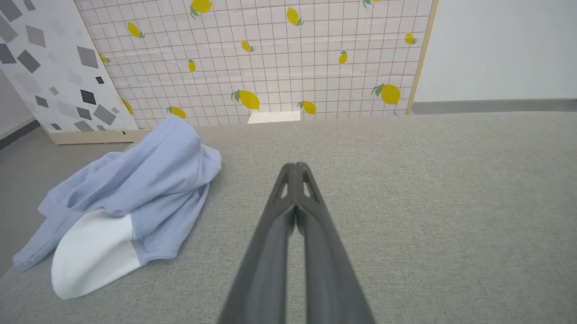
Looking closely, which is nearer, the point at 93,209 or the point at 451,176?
the point at 93,209

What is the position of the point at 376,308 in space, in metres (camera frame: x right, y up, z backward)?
(0.074, -0.129, -0.178)

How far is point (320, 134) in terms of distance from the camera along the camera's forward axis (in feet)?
1.29

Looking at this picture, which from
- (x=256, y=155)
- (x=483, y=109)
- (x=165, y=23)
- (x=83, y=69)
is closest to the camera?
(x=256, y=155)

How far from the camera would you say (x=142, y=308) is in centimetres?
19.3

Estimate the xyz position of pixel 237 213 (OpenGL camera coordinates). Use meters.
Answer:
(-0.058, -0.071, -0.261)

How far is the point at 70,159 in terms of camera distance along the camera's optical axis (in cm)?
103.6

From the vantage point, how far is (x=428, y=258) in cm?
20.3

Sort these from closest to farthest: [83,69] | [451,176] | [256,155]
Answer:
[451,176]
[256,155]
[83,69]

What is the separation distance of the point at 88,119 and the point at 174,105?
1.529ft

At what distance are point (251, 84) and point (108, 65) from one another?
58.2 cm

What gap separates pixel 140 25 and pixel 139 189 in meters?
0.85

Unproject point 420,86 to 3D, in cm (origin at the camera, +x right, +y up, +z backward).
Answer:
(65.0, 32.9, -105.8)

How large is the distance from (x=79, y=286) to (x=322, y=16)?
869mm

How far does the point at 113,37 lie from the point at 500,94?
1753 millimetres

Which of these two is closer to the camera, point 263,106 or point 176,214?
point 176,214

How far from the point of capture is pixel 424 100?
3.616ft

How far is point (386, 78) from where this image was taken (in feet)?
2.81

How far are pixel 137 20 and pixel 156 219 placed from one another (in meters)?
0.88

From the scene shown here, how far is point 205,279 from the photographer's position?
0.21 meters

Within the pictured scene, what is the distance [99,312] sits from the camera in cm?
19.3

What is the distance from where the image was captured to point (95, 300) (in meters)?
0.20

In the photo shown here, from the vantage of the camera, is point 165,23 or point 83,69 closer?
point 165,23
